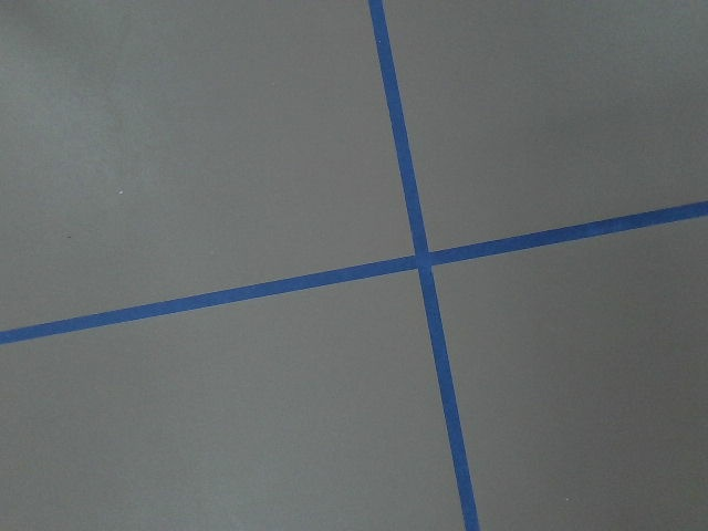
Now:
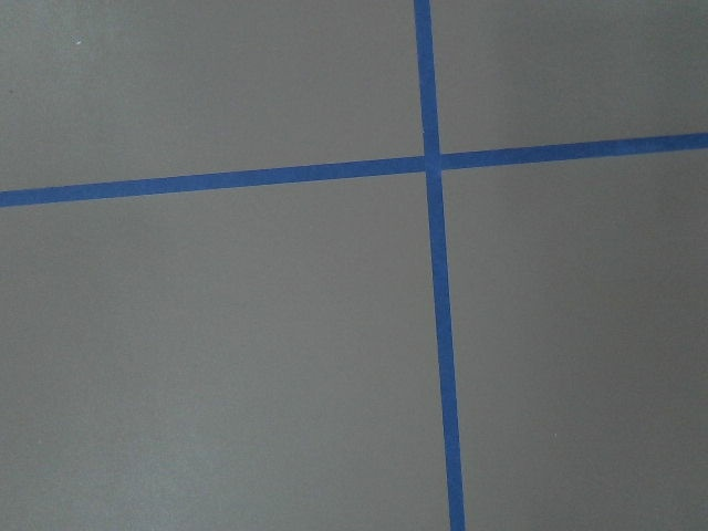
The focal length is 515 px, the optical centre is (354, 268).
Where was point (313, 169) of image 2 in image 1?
[320, 276]
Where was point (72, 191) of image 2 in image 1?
[120, 314]
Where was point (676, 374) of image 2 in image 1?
[677, 433]
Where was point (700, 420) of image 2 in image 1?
out of view
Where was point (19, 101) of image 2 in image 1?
[74, 243]
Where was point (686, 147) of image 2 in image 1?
[651, 223]
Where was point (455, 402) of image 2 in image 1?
[469, 475]
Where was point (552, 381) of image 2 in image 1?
[558, 448]
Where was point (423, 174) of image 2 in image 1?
[415, 271]
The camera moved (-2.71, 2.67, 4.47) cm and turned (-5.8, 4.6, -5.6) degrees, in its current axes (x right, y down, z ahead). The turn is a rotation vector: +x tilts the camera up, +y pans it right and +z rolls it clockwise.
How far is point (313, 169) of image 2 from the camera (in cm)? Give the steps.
In image 1: (320, 276)
Lens distortion: small
Corrected for the turn = (320, 276) rotated by (5.8, -4.6, 5.6) degrees = (280, 218)
Shift in y = 218 - 169 = 49 px
Pixels from centre = 218 - 268 = -50 px
Depth = (focal length · move down - pixels from centre · move ahead) / shift = (515 · 2.67 - (-50) · 4.47) / 49 = (1375.05 - (-223.5)) / 49 = 1598.55 / 49 = 32.6 cm
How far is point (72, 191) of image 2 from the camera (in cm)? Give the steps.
In image 1: (120, 314)
Lens distortion: small
Corrected for the turn = (120, 314) rotated by (5.8, -4.6, 5.6) degrees = (68, 237)
Shift in y = 237 - 191 = 46 px
Pixels from centre = 237 - 268 = -31 px
Depth = (focal length · move down - pixels from centre · move ahead) / shift = (515 · 2.67 - (-31) · 4.47) / 46 = (1375.05 - (-138.57)) / 46 = 1513.62 / 46 = 32.9 cm
